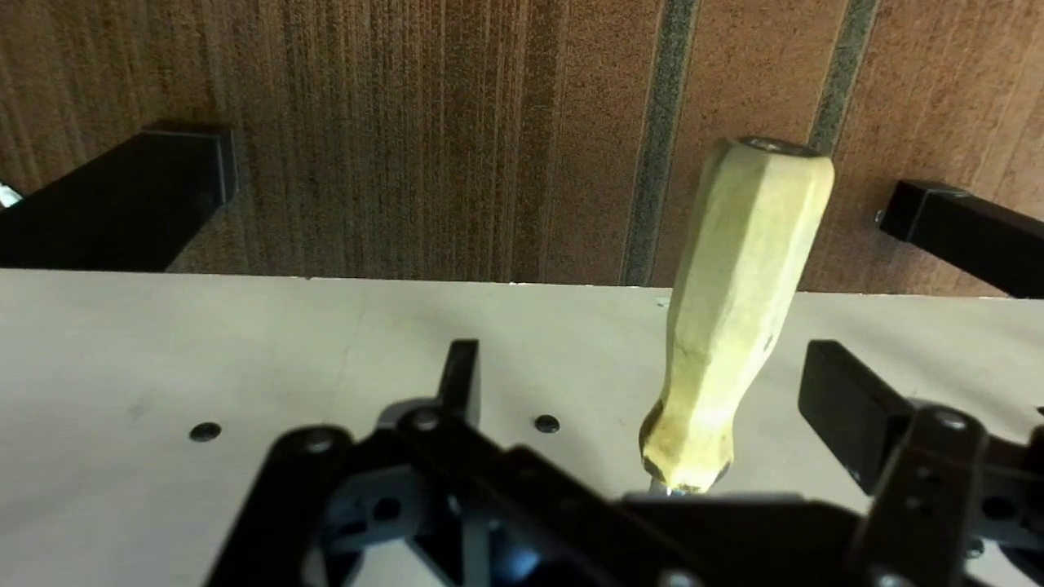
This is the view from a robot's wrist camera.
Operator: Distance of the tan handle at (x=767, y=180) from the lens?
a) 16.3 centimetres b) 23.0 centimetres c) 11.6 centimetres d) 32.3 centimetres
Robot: a
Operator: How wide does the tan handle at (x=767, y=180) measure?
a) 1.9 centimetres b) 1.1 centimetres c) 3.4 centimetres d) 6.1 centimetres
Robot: c
